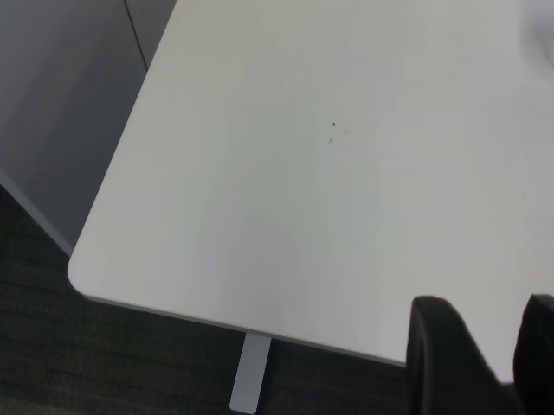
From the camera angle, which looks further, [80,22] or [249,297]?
[80,22]

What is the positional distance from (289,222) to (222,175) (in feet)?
0.292

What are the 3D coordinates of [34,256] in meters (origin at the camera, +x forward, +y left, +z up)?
(1.547, 0.719, -0.123)

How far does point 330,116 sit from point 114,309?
109.8 cm

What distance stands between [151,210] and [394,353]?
269 mm

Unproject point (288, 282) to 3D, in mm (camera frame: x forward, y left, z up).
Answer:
(496, -5, -64)

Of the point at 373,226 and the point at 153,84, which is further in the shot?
the point at 153,84

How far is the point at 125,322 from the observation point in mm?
1455

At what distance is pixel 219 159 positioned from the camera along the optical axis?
55.6cm

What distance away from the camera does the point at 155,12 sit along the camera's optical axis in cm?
104.2

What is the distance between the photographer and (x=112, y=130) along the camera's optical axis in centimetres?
105.6

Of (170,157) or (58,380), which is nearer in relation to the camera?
(170,157)

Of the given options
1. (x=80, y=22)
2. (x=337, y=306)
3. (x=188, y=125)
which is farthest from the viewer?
(x=80, y=22)

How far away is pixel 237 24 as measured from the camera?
2.090 feet

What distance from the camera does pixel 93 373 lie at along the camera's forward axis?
1395mm

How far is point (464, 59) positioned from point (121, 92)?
697mm

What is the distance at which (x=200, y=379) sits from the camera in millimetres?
1379

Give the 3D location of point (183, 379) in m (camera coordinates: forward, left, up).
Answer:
(1.382, 0.259, -0.429)

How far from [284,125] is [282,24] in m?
0.145

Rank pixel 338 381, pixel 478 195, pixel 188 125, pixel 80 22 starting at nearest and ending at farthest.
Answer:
pixel 478 195
pixel 188 125
pixel 80 22
pixel 338 381

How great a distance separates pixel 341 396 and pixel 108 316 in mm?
663

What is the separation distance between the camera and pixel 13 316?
4.819 feet

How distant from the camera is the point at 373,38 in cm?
62.3
